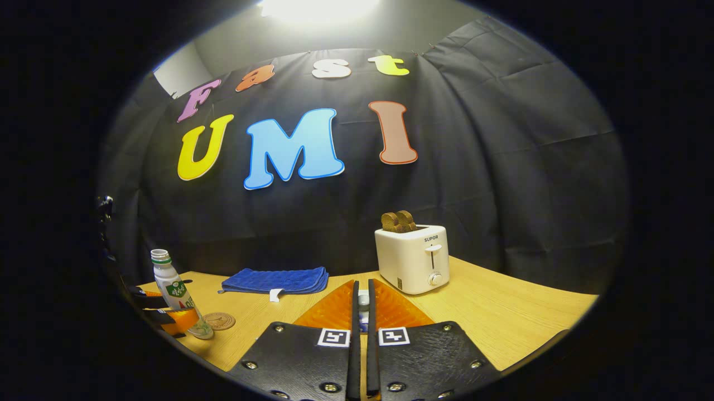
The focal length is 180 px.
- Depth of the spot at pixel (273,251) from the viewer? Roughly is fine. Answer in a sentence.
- The z-distance from the camera to the spot at pixel (273,251) is 548 mm.
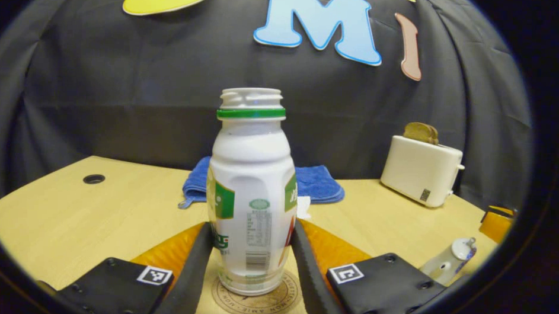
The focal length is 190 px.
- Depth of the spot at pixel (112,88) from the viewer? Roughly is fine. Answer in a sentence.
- The z-distance from the camera to the spot at pixel (112,88) is 326 mm.
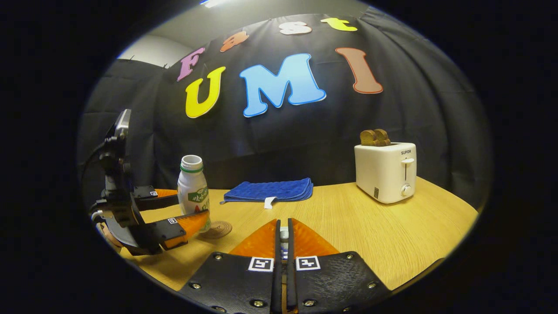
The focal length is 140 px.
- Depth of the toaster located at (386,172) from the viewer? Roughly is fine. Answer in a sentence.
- The z-distance from the camera to the toaster located at (386,172) is 244 mm.
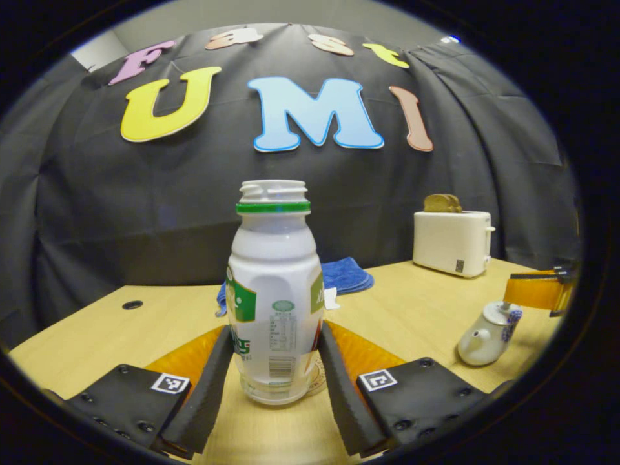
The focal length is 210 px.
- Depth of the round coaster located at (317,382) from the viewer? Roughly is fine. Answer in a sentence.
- The z-distance from the camera to the round coaster located at (317,382) is 153 mm.
